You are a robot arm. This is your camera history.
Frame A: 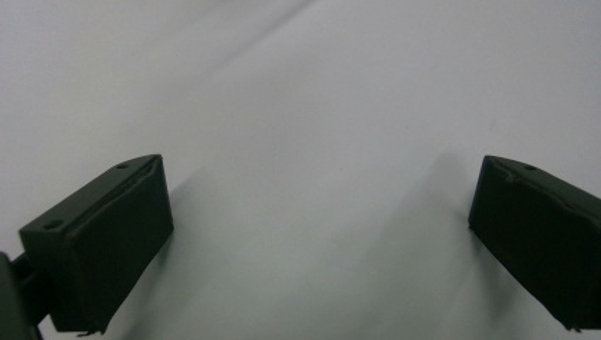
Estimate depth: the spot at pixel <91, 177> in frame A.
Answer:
0.104 m
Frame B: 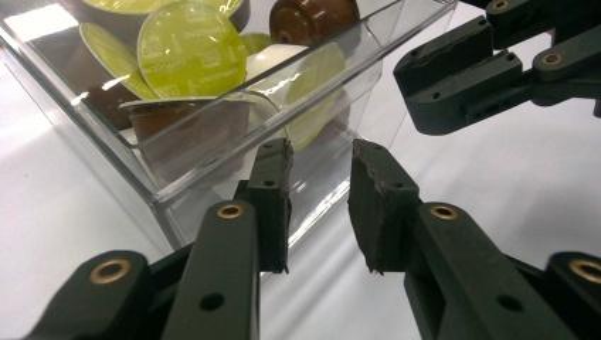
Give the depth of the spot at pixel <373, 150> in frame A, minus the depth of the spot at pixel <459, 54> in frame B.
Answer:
-0.022 m
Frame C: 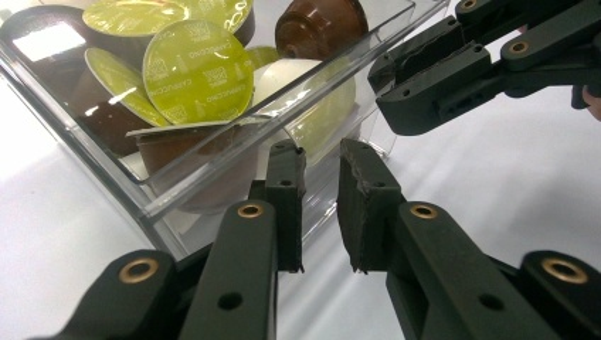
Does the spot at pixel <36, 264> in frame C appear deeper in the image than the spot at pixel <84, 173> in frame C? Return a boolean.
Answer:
False
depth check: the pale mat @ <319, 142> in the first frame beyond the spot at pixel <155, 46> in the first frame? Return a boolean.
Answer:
False
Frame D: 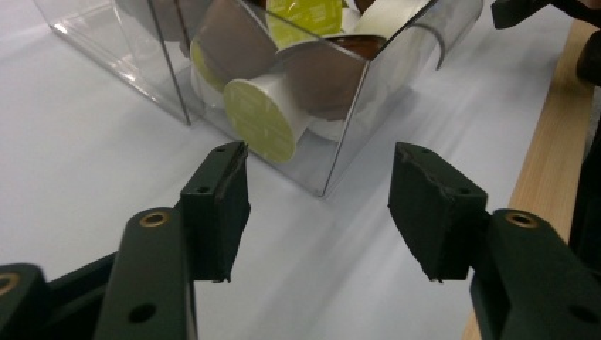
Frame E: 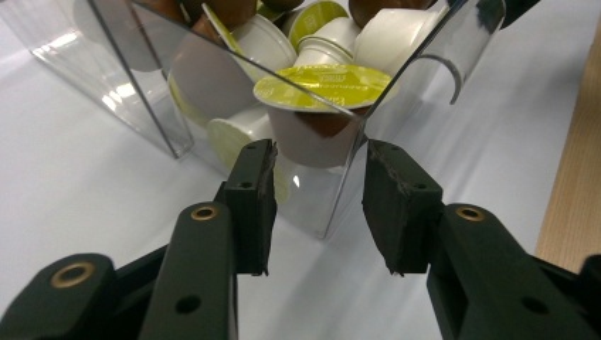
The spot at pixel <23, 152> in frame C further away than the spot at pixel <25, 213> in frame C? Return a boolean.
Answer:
True
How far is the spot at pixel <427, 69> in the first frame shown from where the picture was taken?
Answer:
0.124 m
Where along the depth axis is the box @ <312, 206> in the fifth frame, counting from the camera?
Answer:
0.142 m
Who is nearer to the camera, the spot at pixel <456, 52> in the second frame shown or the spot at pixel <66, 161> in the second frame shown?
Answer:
The spot at pixel <456, 52> in the second frame shown
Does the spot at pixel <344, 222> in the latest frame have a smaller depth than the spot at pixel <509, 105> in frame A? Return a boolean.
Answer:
False
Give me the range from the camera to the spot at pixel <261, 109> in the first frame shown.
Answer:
0.113 m
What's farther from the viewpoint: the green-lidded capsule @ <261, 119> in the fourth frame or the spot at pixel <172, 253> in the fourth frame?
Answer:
The green-lidded capsule @ <261, 119> in the fourth frame
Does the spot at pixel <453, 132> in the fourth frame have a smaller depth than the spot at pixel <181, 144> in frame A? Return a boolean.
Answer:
False
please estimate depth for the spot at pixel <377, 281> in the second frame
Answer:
0.170 m
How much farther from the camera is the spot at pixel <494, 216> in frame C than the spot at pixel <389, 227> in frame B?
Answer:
0.125 m
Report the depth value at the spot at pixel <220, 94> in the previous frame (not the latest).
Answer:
0.185 m
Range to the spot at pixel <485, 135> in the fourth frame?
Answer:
0.227 m
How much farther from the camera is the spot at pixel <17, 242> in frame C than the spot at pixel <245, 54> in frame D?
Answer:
0.031 m
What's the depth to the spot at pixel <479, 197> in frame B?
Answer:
0.211 m
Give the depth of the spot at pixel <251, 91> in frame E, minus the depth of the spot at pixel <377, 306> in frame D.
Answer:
-0.047 m
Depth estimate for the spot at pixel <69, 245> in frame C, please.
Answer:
0.177 m
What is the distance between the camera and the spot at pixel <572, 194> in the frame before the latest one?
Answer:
0.202 m
